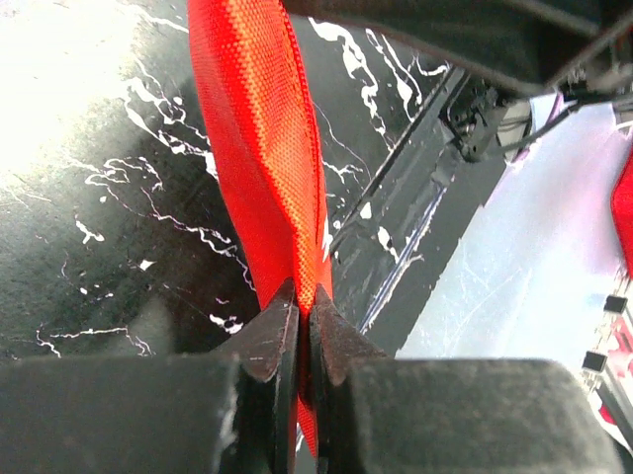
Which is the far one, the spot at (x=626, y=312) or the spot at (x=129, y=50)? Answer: The spot at (x=626, y=312)
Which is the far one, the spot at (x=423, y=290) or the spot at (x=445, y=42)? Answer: The spot at (x=423, y=290)
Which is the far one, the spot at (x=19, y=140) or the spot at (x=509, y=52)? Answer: The spot at (x=19, y=140)
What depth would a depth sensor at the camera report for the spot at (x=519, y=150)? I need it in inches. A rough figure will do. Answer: ~18 in
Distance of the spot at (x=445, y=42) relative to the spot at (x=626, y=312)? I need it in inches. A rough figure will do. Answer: ~29 in
